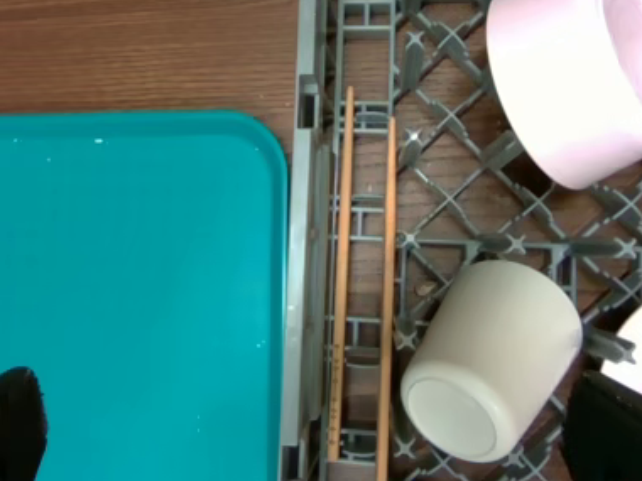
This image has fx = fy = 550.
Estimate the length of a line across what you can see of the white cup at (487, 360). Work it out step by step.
True size ≈ 10.2 cm
Endpoints: (436, 445), (541, 274)
Size in pixels = √((541 - 436)² + (445 - 274)²) = 201 px
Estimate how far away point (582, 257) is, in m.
0.337
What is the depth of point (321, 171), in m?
0.318
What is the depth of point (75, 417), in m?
0.390
